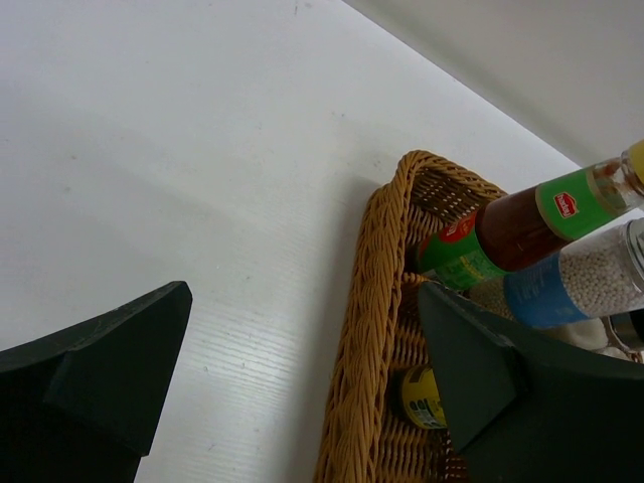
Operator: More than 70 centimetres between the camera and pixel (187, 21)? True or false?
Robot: False.
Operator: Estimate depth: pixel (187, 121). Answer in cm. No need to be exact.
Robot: Around 31 centimetres.
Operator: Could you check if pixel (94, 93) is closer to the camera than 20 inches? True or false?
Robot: True.
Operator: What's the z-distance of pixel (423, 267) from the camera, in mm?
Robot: Around 323 millimetres.
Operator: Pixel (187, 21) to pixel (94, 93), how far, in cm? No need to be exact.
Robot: Around 12 centimetres.
